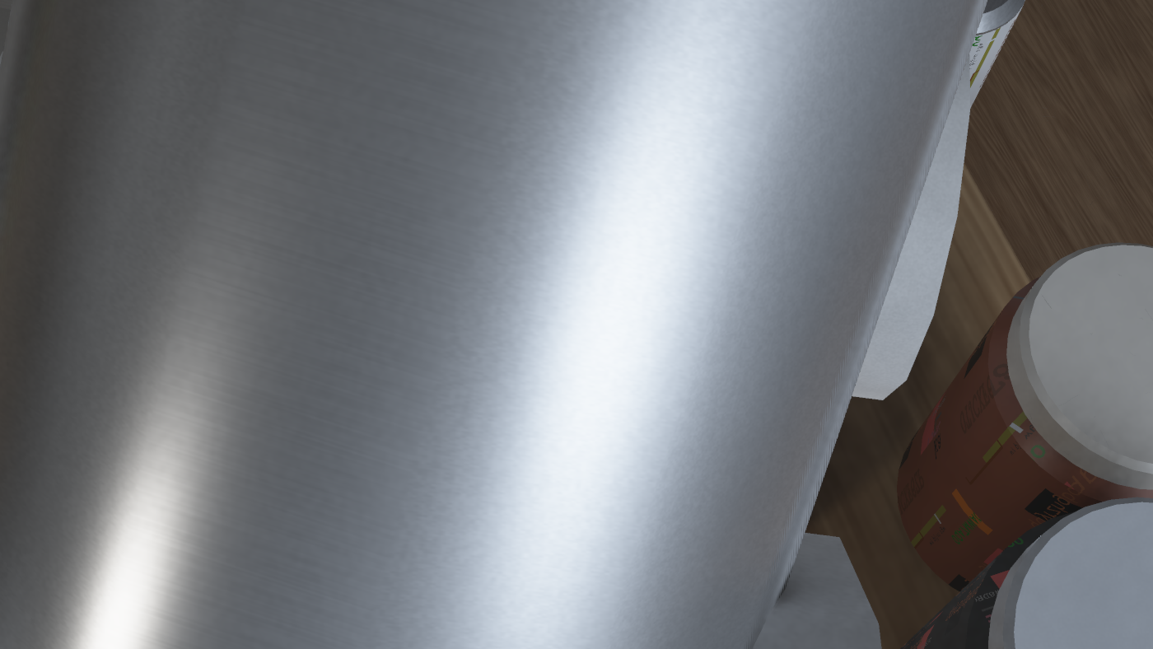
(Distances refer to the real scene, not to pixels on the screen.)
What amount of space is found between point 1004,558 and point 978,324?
0.20 meters

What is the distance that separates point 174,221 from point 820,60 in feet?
0.15

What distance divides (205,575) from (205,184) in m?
0.03

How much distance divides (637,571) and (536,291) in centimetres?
2.4

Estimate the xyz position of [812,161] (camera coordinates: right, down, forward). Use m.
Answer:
(0.017, -0.012, 0.103)

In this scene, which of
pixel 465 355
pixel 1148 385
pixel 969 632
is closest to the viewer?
pixel 465 355

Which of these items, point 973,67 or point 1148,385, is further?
point 973,67

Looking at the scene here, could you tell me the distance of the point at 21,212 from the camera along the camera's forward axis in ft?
0.35

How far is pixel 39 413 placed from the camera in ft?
0.35

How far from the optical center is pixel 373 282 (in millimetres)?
96

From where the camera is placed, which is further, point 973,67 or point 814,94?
point 973,67

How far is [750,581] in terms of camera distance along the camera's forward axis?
11.8 cm

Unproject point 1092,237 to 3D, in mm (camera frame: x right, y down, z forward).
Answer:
(530, -89, 1440)

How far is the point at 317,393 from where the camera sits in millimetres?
98

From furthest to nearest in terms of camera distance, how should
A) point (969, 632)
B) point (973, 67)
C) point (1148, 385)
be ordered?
point (973, 67)
point (1148, 385)
point (969, 632)

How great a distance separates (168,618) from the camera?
10.3 cm

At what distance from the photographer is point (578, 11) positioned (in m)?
0.09

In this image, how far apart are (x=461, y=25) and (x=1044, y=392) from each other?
324 millimetres

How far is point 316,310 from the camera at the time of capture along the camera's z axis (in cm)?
9.7

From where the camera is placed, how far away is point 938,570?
0.48 metres

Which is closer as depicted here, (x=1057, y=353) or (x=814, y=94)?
(x=814, y=94)

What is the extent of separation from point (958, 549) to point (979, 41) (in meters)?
0.17

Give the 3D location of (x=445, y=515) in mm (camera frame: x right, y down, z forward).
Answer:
(-9, 14, 100)
